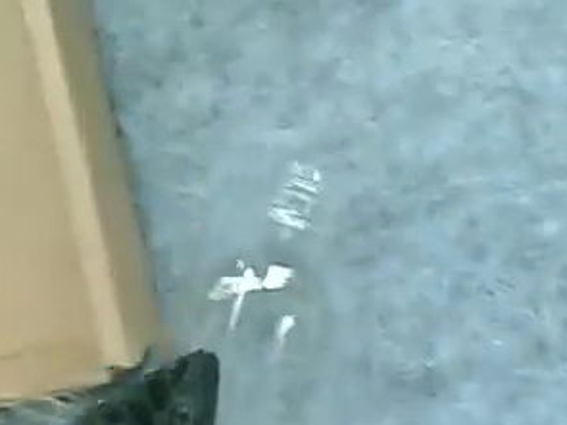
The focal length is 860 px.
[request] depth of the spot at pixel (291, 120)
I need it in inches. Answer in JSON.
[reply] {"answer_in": 8.4}
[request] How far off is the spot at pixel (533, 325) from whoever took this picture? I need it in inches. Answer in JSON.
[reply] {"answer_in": 8.3}
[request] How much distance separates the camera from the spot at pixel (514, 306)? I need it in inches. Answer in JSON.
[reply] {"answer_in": 8.3}
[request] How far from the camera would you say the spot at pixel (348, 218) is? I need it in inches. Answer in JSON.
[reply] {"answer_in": 8.4}
